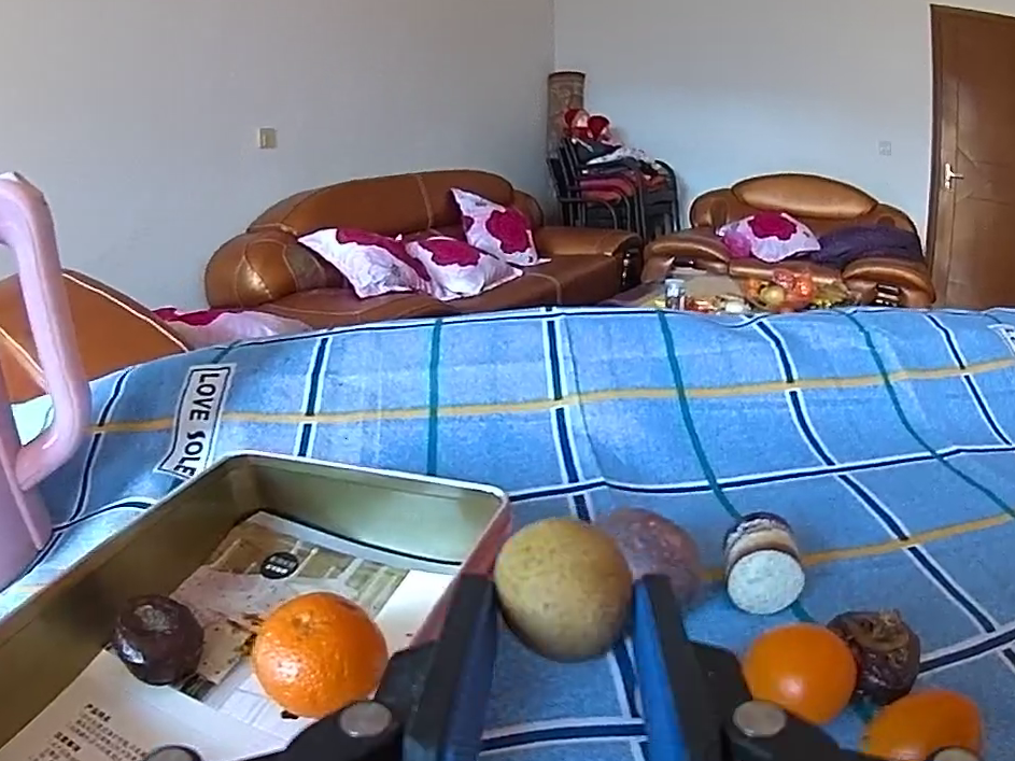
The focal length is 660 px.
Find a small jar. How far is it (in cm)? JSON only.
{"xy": [763, 564], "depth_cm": 24.8}
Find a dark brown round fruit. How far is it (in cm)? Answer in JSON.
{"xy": [159, 636], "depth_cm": 20.1}
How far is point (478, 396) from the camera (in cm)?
40.3
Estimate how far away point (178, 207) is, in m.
2.063
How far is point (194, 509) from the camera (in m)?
0.268
